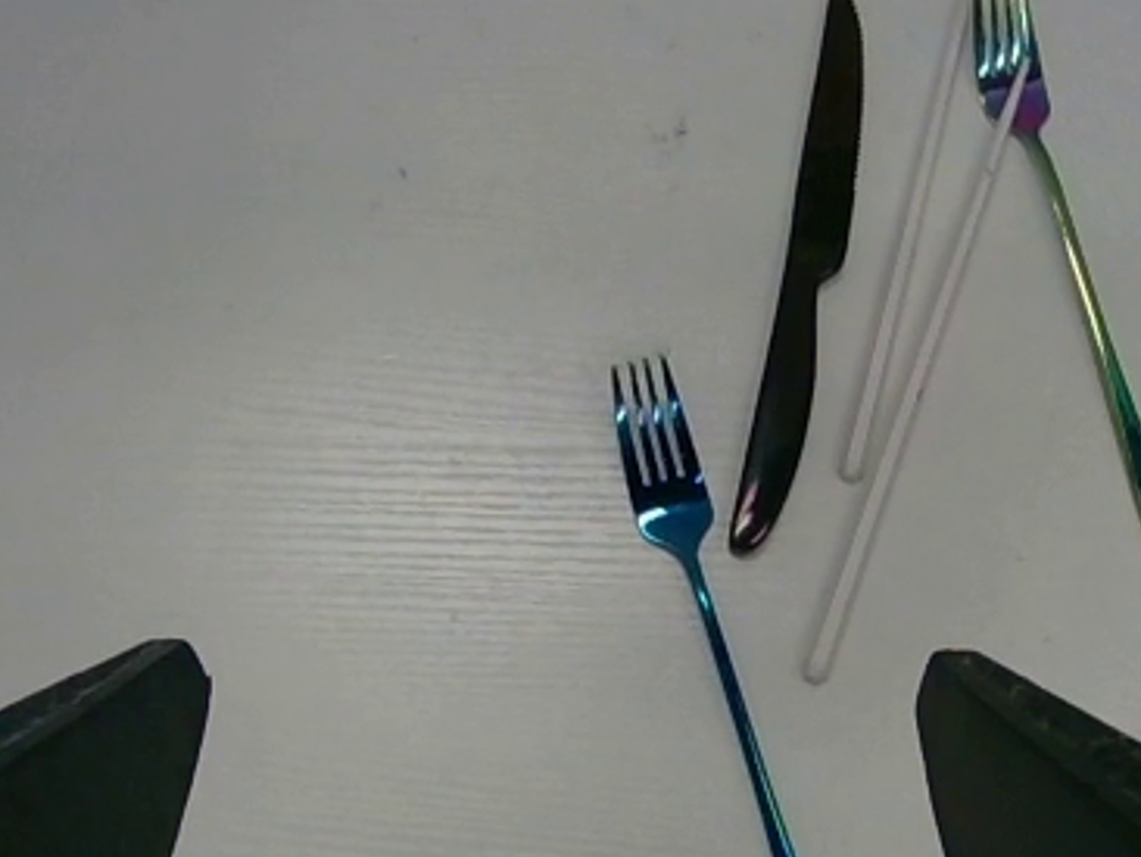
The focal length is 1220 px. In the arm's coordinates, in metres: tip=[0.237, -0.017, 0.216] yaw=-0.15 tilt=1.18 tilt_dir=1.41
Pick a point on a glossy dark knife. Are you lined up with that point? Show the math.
Glossy dark knife: pixel (821, 216)
Where the gripper would land, going straight down: (563, 810)
Error right in the image ≈ 0.082 m
Error up in the image ≈ 0.191 m
Image right, in the arm's axes = (cos(yaw), sin(yaw)) = (cos(-0.15), sin(-0.15)) = (0.989, -0.149)
Image up, in the arm's axes = (-sin(yaw), cos(yaw)) = (0.149, 0.989)
Move = error right × image right + error up × image up = 0.082 × (0.989, -0.149) + 0.191 × (0.149, 0.989) = (0.110, 0.177) m
New position = tip + move = (0.237, -0.017) + (0.110, 0.177) = (0.347, 0.160) m
Distance to move = √(0.110² + 0.177²) = 0.208 m
Lined up (within 0.02 m)? 0.208 ≥ 0.02, so no
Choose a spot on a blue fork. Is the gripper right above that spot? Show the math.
Blue fork: pixel (656, 444)
Where the gripper would land, going straight down: (563, 810)
Error right in the image ≈ 0.027 m
Error up in the image ≈ 0.110 m
Image right, in the arm's axes = (cos(yaw), sin(yaw)) = (cos(-0.15), sin(-0.15)) = (0.989, -0.149)
Image up, in the arm's axes = (-sin(yaw), cos(yaw)) = (0.149, 0.989)
Move = error right × image right + error up × image up = 0.027 × (0.989, -0.149) + 0.110 × (0.149, 0.989) = (0.043, 0.105) m
New position = tip + move = (0.237, -0.017) + (0.043, 0.105) = (0.280, 0.088) m
Distance to move = √(0.043² + 0.105²) = 0.113 m
Lined up (within 0.02 m)? 0.113 ≥ 0.02, so no
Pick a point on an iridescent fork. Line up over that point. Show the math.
Iridescent fork: pixel (1002, 7)
Where the gripper would land, going straight down: (563, 810)
Error right in the image ≈ 0.150 m
Error up in the image ≈ 0.277 m
Image right, in the arm's axes = (cos(yaw), sin(yaw)) = (cos(-0.15), sin(-0.15)) = (0.989, -0.149)
Image up, in the arm's axes = (-sin(yaw), cos(yaw)) = (0.149, 0.989)
Move = error right × image right + error up × image up = 0.150 × (0.989, -0.149) + 0.277 × (0.149, 0.989) = (0.190, 0.252) m
New position = tip + move = (0.237, -0.017) + (0.190, 0.252) = (0.427, 0.235) m
Distance to move = √(0.190² + 0.252²) = 0.316 m
Lined up before moving (within 0.02 m)? 0.316 ≥ 0.02, so no
